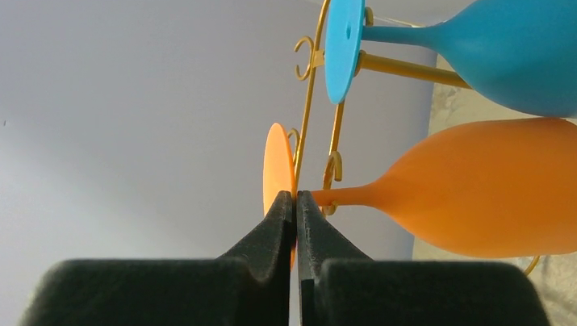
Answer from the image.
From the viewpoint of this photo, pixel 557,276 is 38.9 cm away.
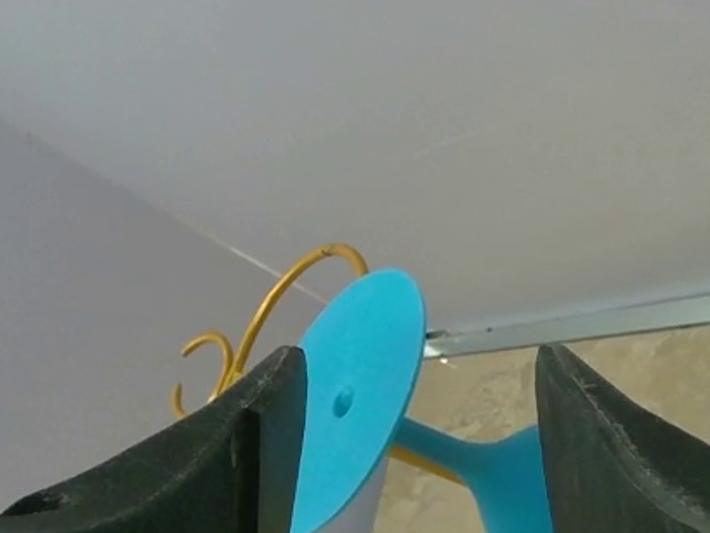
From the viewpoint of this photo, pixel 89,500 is 7.7 cm away.
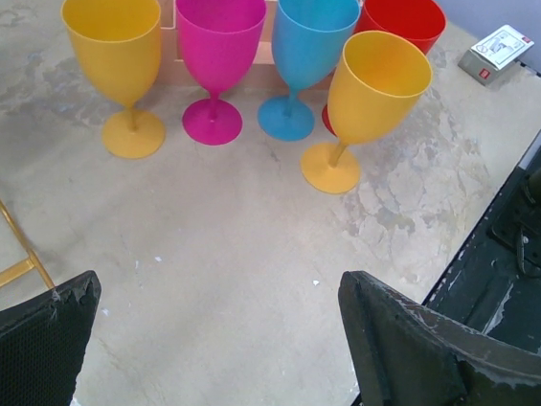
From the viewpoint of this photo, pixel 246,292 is 41.4 cm away.
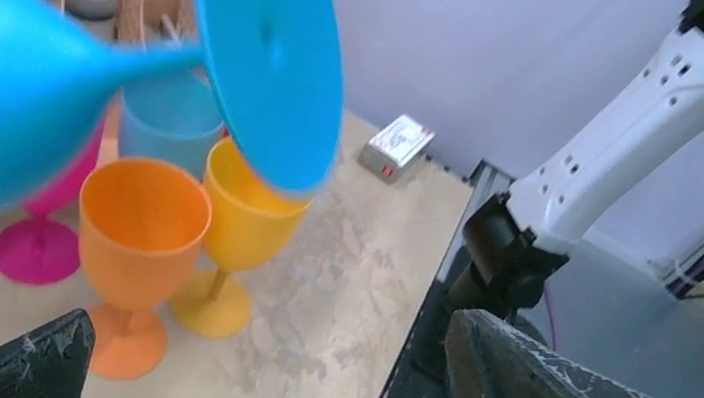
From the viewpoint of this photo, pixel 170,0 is 78.5 cm away.
